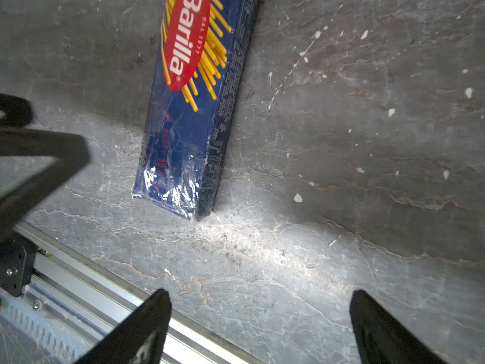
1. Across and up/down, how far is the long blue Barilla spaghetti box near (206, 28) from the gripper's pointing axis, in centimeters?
Move 4.2 centimeters to the left and 11.6 centimeters up.
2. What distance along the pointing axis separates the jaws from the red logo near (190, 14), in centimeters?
Approximately 14.0 centimeters.
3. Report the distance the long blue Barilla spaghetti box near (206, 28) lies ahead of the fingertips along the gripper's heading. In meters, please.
About 0.135 meters.
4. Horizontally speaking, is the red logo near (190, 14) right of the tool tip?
no
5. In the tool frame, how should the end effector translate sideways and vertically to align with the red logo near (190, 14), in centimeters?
The alignment correction needed for the red logo near (190, 14) in the tool frame is 5.5 centimeters to the left and 12.6 centimeters up.
